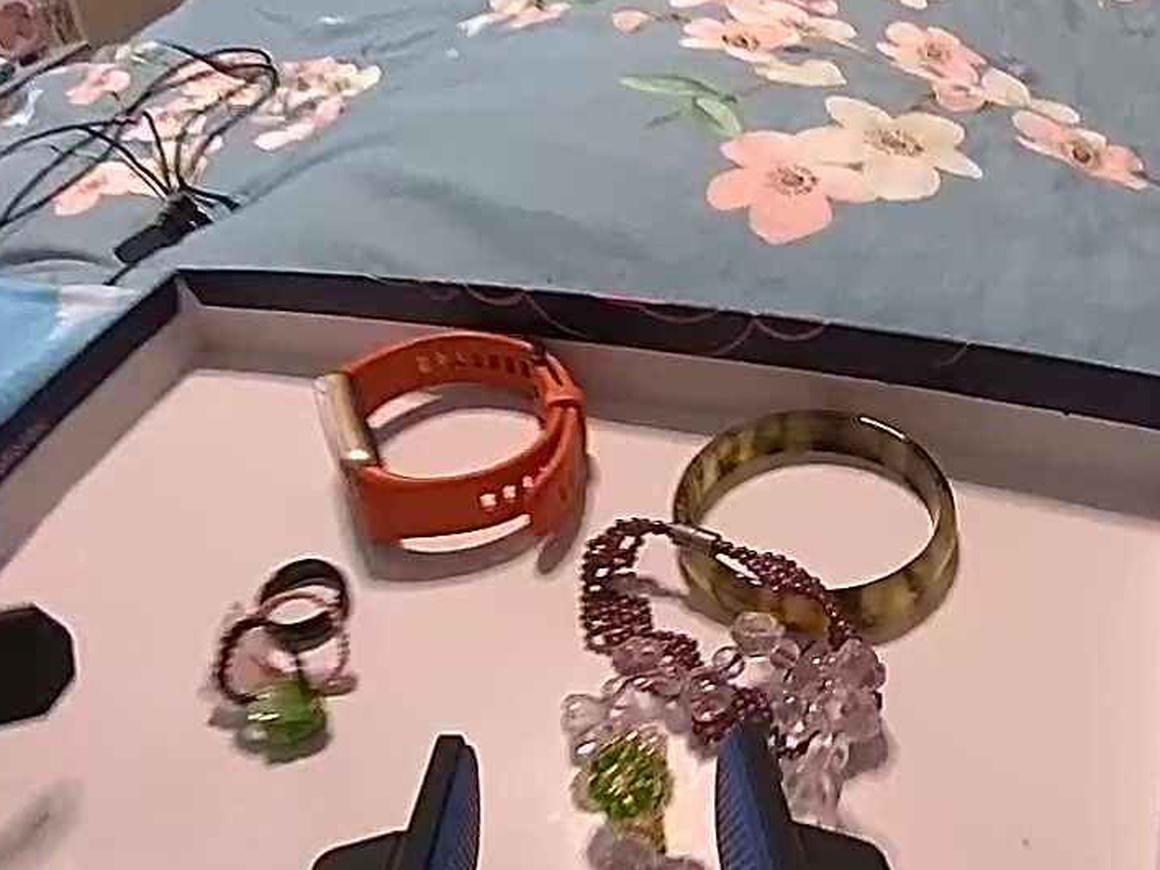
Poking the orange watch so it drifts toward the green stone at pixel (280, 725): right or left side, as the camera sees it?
right
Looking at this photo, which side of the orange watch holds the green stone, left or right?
left
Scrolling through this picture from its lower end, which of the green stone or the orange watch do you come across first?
the green stone
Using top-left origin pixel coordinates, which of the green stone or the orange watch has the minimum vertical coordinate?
the orange watch
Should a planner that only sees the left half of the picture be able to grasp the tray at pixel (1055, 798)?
no
